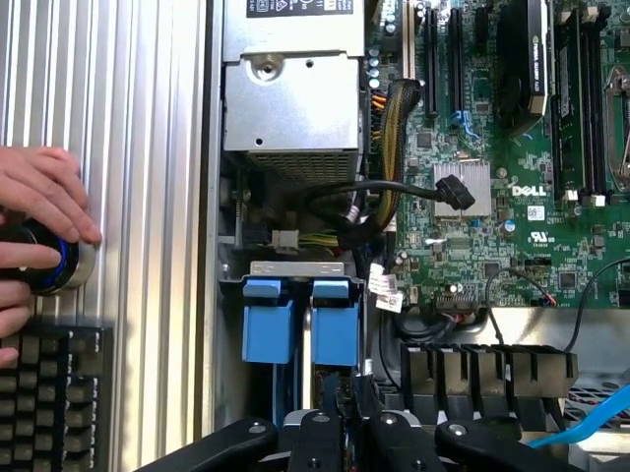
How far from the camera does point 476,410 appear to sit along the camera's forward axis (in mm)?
230

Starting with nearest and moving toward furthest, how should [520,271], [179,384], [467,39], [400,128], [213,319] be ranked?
[213,319], [400,128], [520,271], [467,39], [179,384]

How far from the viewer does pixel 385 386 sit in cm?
29.6

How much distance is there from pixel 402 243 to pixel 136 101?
283 mm

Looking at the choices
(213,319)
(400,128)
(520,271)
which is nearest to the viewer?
(213,319)

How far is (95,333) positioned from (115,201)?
0.400ft

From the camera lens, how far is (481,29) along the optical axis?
31.7 centimetres

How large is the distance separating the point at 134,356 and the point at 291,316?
234 mm

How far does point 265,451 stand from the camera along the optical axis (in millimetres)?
98

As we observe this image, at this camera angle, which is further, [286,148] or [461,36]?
[461,36]

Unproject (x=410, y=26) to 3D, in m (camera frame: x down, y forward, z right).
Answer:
(-0.176, 0.315, 0.079)

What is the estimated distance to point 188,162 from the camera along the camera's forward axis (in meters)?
0.361

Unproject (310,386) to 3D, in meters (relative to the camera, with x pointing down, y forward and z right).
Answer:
(0.070, 0.184, -0.002)

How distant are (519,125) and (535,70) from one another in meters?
0.036

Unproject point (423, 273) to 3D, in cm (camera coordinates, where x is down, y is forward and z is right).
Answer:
(2.7, 31.4, 8.9)

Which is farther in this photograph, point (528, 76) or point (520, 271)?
point (520, 271)

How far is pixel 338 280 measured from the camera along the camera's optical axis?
0.182m

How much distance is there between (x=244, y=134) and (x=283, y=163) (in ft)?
0.089

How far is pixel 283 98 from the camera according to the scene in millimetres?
180

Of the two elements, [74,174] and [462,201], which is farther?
[74,174]

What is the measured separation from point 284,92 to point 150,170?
231 mm

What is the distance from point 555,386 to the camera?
0.229 meters

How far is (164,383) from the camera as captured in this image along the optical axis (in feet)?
1.135
